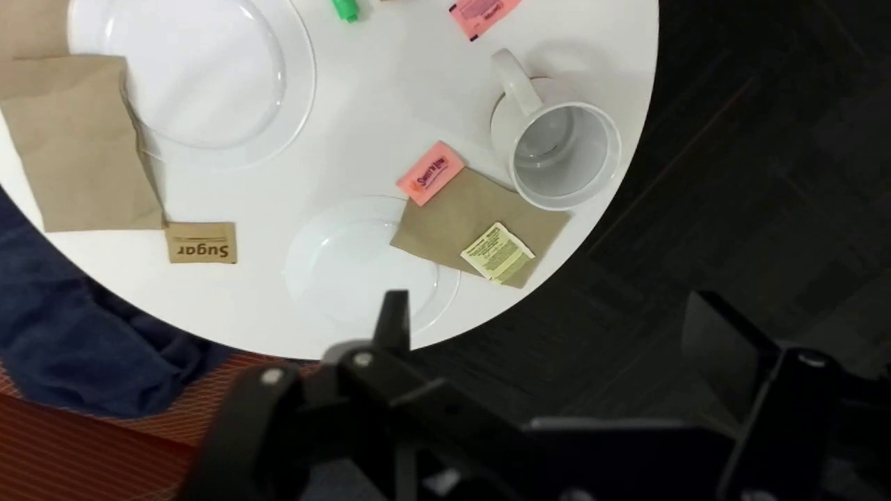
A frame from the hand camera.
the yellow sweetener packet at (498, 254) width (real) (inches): 2
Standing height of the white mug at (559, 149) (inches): 4
